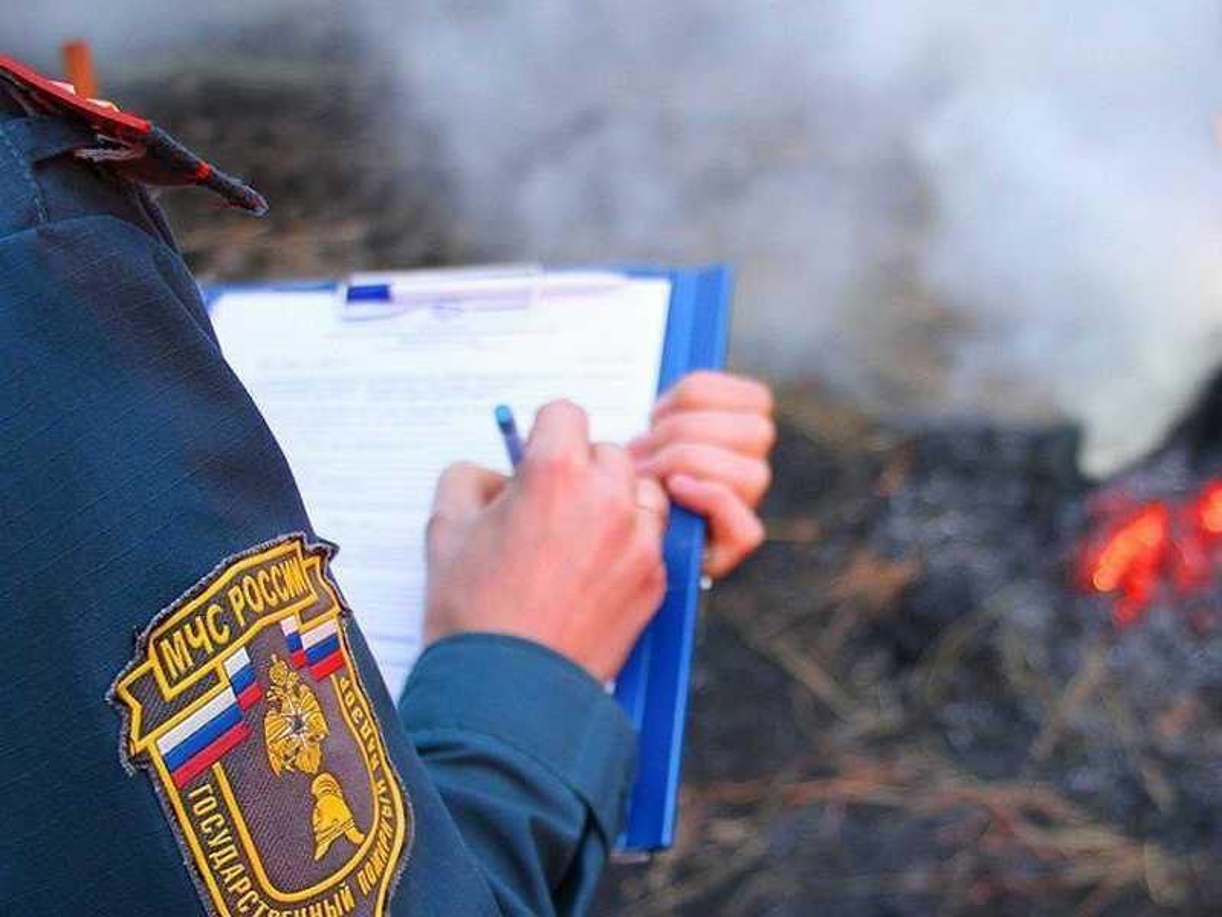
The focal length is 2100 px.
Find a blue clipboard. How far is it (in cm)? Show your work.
Location: (685, 560)
Edges: (648, 848), (698, 271)
Size in pixels = sqrt((698 - 648)^2 + (848 - 271)^2) = 579 px
Actual size ≈ 24.4 cm
Depth = focal length * actual size / size in pixels = 2100 * 24.4 / 579 = 88.5 cm
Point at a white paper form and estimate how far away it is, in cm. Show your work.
Location: (428, 411)
Edges: (295, 471), (666, 301)
Size in pixels = sqrt((666 - 295)^2 + (471 - 301)^2) = 408 px
Actual size ≈ 19.0 cm
Depth = focal length * actual size / size in pixels = 2100 * 19.0 / 408 = 97.8 cm
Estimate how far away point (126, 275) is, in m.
0.639
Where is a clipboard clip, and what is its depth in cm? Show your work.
Location: (463, 289)
Edges: (341, 298), (622, 280)
Size in pixels = sqrt((622 - 341)^2 + (298 - 280)^2) = 282 px
Actual size ≈ 13.7 cm
Depth = focal length * actual size / size in pixels = 2100 * 13.7 / 282 = 102.0 cm
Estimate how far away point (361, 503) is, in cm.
94.5
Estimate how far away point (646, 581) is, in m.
0.876
